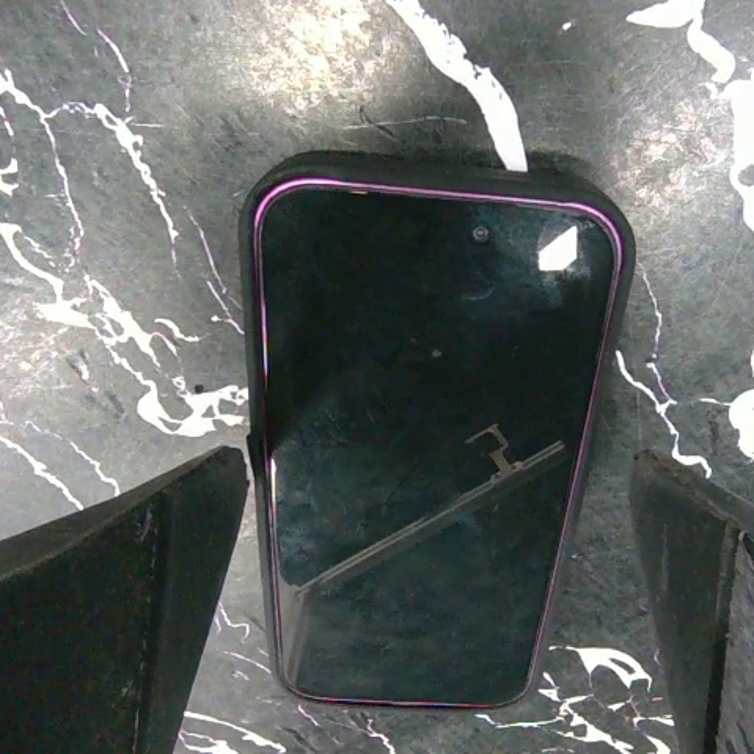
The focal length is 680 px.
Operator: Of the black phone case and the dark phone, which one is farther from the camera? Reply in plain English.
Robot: The dark phone is the more distant one.
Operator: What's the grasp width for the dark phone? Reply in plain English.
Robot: Something like 74 millimetres.
